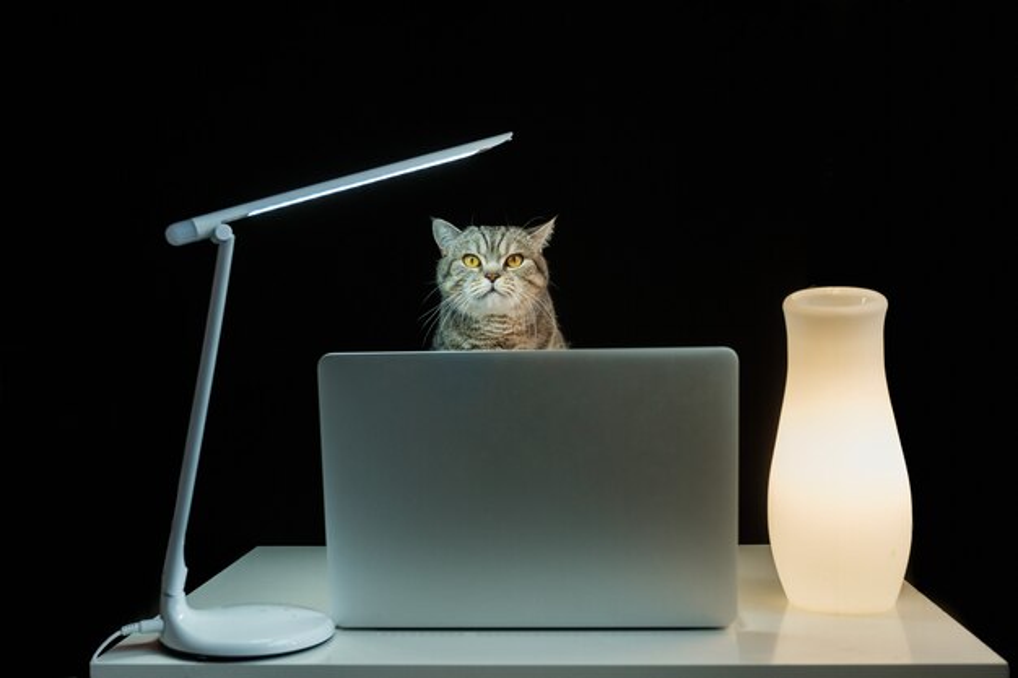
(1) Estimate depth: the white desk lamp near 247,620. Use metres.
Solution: About 1.397 m
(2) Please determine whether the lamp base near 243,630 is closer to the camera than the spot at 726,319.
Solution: Yep
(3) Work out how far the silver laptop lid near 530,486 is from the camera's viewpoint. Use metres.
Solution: About 1.393 m
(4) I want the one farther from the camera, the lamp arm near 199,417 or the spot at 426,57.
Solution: The spot at 426,57
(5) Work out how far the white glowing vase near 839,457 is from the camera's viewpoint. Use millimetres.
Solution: About 1448 mm
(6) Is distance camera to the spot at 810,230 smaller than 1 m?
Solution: Nope
